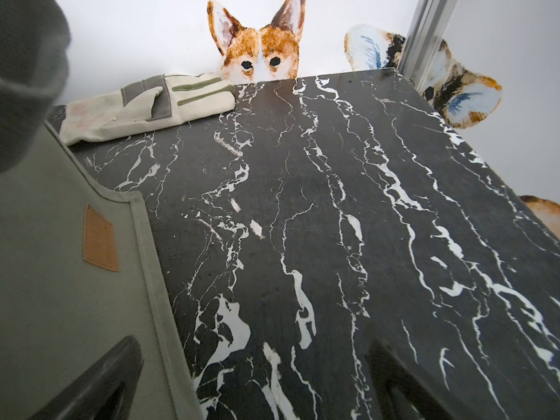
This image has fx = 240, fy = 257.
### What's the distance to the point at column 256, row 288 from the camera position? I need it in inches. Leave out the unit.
7

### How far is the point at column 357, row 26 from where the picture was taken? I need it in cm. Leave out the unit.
40

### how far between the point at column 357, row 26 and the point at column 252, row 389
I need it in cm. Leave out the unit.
48

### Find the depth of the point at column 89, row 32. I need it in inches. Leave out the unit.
13

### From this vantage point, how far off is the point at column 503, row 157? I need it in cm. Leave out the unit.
32

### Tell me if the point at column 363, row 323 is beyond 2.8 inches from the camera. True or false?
true

